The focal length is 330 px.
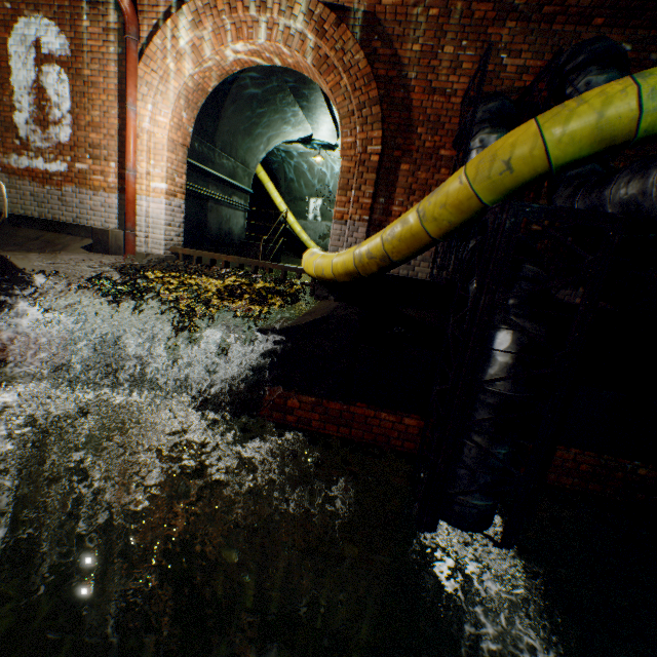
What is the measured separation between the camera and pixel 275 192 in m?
14.4

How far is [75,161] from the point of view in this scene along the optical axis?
20.3 ft

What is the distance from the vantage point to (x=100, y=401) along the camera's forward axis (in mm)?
4598

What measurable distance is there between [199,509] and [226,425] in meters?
1.65

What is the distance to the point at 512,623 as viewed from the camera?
4156 mm

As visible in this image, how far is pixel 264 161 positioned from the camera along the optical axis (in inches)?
582

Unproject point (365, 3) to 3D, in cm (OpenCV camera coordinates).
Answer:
(55, -475, 480)

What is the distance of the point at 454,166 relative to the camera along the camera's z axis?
454 cm

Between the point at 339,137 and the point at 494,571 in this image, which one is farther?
the point at 339,137

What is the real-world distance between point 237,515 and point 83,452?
2.42 metres

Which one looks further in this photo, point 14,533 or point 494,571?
point 14,533

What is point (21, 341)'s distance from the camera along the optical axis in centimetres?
449

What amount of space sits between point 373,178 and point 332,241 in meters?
1.22

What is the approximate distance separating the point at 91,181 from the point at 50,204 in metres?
1.08

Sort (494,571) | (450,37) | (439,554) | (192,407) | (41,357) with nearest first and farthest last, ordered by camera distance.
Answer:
(494,571) < (439,554) < (192,407) < (41,357) < (450,37)

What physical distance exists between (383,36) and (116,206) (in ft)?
17.9

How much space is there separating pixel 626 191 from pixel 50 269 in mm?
6481

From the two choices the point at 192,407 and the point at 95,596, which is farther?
the point at 95,596

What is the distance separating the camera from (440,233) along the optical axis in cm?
292

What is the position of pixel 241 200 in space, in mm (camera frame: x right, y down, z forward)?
(-2822, -4158, 10688)

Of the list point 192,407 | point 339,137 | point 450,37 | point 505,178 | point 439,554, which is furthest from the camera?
point 339,137

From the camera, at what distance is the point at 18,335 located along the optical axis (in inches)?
176

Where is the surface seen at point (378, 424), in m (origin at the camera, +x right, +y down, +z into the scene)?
(0.59, 1.14, 3.89)
